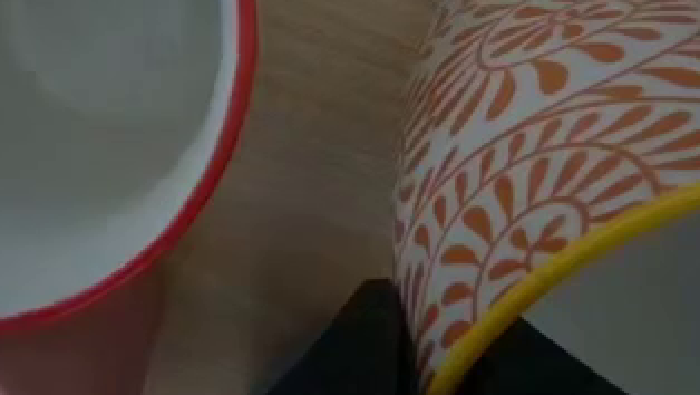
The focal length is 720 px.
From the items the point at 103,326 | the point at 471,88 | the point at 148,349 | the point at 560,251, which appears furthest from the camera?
the point at 148,349

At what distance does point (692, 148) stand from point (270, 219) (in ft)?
0.433

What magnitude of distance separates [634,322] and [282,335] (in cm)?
10.7

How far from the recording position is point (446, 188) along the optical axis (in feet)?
0.311

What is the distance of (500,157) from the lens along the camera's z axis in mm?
89

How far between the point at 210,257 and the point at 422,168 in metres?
0.103

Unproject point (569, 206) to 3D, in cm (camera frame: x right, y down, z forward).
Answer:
(2.3, 0.1, 7.6)

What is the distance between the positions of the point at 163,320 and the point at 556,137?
141mm

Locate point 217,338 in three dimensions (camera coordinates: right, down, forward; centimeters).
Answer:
(-3.6, 3.9, 19.9)

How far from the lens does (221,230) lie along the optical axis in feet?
0.630

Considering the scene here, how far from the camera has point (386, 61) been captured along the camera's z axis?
0.184 meters

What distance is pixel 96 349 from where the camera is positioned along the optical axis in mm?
142

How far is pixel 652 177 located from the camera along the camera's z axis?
72 mm

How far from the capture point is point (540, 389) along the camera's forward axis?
71mm

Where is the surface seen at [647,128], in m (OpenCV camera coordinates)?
(0.033, -0.008, 0.078)

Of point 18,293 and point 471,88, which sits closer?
point 18,293

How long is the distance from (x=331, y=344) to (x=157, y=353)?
12.9 cm

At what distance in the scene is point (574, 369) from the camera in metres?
0.075

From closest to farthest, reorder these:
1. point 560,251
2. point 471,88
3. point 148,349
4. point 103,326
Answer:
1. point 560,251
2. point 471,88
3. point 103,326
4. point 148,349

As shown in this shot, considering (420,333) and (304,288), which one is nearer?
(420,333)

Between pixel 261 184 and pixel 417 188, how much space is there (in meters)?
0.092

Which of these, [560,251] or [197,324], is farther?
[197,324]

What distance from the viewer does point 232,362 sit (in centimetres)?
20.1
